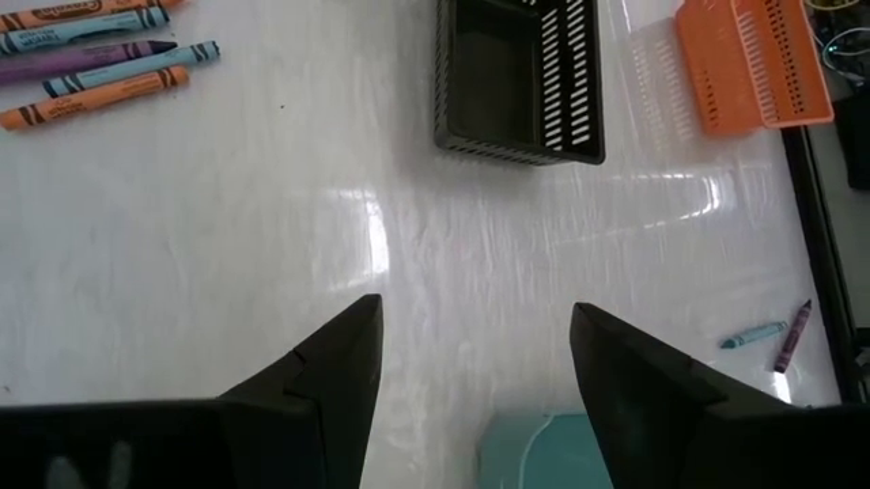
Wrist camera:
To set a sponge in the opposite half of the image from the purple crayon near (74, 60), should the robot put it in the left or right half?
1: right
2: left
1

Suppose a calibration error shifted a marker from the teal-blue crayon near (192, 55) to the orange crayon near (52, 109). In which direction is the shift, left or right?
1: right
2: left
2

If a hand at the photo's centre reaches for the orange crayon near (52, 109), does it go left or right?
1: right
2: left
2

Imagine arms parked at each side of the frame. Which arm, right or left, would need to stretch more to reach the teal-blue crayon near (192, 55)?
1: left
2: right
2

